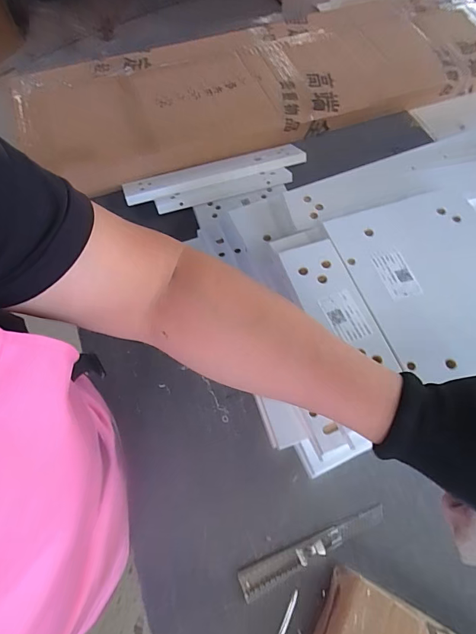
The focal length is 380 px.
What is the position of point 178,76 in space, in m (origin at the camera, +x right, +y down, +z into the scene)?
(-0.130, -0.529, 0.788)

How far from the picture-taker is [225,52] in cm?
81.7

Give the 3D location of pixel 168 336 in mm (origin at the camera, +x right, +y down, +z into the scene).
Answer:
(-50, 12, 274)

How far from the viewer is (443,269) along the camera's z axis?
44.7cm

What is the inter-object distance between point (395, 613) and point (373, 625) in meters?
0.03

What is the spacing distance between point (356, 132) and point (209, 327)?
30.36 inches

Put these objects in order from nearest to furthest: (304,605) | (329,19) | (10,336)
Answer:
1. (10,336)
2. (304,605)
3. (329,19)

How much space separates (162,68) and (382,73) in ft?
1.66

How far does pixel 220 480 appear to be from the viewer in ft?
1.87

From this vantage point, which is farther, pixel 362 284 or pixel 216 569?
pixel 216 569

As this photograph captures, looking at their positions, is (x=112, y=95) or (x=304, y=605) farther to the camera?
(x=112, y=95)

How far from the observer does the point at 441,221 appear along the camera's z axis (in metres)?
0.48

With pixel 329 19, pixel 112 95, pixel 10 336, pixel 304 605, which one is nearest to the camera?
pixel 10 336

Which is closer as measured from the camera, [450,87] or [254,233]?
[254,233]

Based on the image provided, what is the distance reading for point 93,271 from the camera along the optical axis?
0.708ft

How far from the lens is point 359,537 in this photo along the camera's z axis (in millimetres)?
533

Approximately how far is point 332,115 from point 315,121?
40 millimetres

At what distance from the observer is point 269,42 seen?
83.6cm

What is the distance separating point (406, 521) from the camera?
21.59 inches

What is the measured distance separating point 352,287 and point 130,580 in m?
1.06

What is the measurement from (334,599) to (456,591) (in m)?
0.17

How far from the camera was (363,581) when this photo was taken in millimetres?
476

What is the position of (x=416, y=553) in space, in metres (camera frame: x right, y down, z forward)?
(0.236, 0.308, 0.532)
